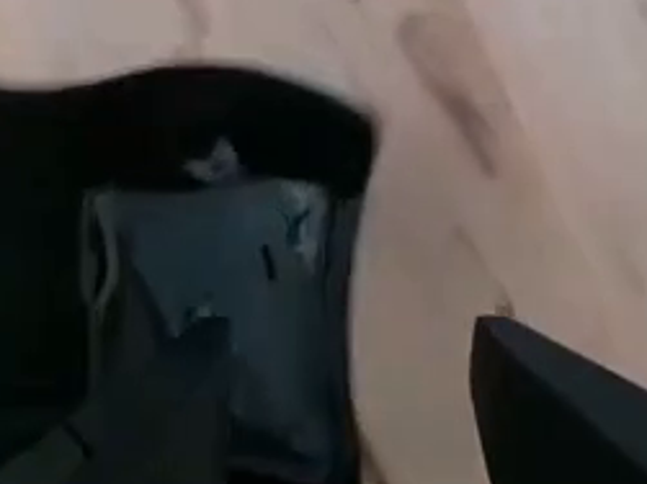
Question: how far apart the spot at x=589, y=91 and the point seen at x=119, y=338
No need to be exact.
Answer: 83 millimeters

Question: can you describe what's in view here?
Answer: it's a blurry, dim close-up of a pale wood-look surface with a black shape with a curvy edge on the left. a shiny grey-blue thing that looks like a plastic packet sits against the black area, and a dark pointed piece, probably part of the gripper, pokes in at the lower right.

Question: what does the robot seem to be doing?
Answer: maybe picking or placing something, but it's unclear

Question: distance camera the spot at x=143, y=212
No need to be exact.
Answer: 128 millimeters

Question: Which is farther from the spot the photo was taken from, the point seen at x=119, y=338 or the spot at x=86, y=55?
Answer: the spot at x=86, y=55

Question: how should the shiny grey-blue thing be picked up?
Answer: it looks like thin, crinkly plastic, so pinch it gently by an edge.

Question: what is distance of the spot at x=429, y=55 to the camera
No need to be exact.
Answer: 141 millimeters

